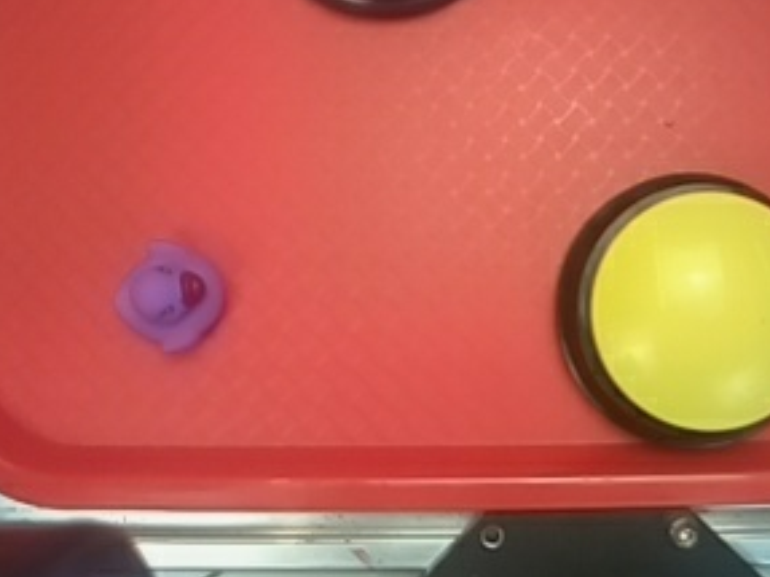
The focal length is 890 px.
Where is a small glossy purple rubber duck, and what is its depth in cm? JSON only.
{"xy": [170, 299], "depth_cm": 30.0}
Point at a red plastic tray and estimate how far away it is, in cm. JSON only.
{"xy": [130, 79], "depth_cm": 32.4}
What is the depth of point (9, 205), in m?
0.319
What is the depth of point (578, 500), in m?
0.294
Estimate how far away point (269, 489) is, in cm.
29.7
